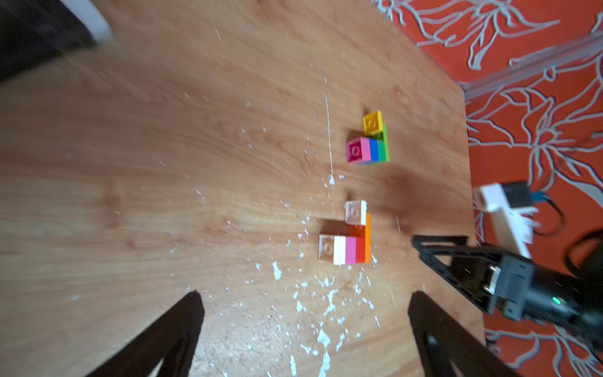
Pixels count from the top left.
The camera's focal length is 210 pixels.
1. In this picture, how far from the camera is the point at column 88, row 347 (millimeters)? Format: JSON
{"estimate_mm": 156}
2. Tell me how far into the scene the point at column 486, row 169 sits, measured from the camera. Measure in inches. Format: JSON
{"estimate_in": 26.3}
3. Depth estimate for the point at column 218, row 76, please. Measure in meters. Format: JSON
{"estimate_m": 0.235}
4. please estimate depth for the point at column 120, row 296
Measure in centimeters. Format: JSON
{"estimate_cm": 16.9}
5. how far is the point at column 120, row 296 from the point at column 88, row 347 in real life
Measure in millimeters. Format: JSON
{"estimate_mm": 34}
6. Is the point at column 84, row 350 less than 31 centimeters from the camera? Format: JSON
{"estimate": true}
